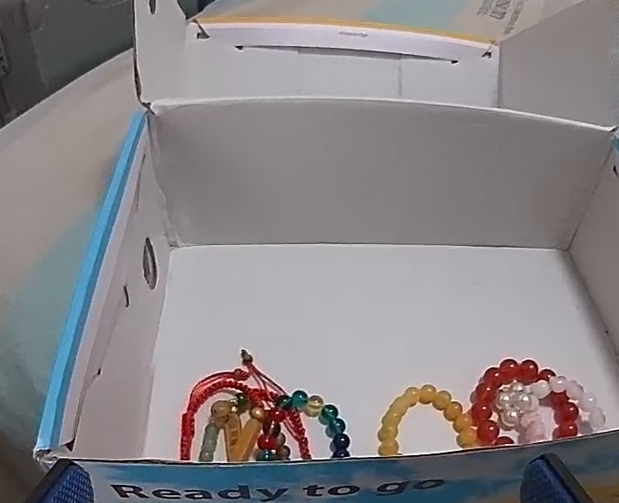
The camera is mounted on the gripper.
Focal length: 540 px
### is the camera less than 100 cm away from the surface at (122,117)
Yes

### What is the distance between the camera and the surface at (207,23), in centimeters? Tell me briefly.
Looking through the camera, the surface at (207,23) is about 52.9 cm away.

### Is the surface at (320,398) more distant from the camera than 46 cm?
No

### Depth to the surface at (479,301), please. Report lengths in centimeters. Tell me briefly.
The range from the camera to the surface at (479,301) is 37.0 cm.

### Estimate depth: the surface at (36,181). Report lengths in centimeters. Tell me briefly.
The camera sees the surface at (36,181) at a depth of 45.7 cm.

